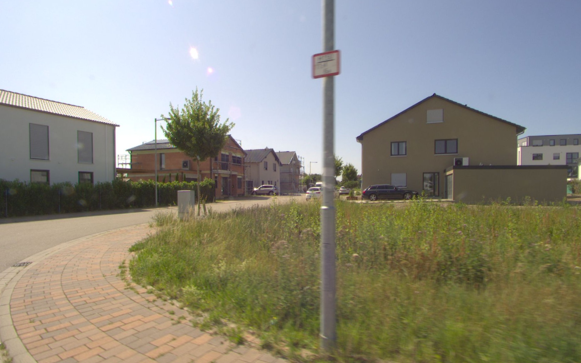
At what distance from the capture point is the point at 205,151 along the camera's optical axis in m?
16.6

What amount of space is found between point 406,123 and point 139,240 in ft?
91.4

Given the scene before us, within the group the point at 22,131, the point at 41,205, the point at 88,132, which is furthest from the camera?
the point at 88,132

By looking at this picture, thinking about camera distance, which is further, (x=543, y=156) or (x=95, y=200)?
(x=543, y=156)

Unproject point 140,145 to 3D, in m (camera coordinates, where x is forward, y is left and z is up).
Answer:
(43.10, 19.85, 4.50)

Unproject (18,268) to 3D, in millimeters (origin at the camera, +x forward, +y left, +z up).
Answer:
(6651, 5677, -1751)

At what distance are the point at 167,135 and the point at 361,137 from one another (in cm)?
2093

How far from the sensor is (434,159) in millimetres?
30631

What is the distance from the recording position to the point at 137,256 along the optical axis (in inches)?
289

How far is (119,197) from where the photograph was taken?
22078mm

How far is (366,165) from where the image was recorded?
107 feet

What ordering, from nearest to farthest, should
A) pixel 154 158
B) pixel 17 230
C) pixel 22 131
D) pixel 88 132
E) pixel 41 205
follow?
pixel 17 230
pixel 41 205
pixel 22 131
pixel 88 132
pixel 154 158

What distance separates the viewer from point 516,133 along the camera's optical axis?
28.7m

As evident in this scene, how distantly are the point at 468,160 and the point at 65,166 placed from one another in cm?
3115

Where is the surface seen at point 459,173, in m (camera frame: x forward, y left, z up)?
(24.93, -12.64, 0.58)

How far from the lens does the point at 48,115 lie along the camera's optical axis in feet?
67.0

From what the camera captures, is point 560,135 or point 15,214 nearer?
point 15,214

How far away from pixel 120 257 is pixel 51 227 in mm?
8103

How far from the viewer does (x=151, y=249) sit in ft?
23.1

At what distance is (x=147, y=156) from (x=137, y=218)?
26998 mm

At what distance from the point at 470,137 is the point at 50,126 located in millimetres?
32519

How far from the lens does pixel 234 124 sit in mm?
17121

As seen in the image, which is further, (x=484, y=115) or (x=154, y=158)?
(x=154, y=158)
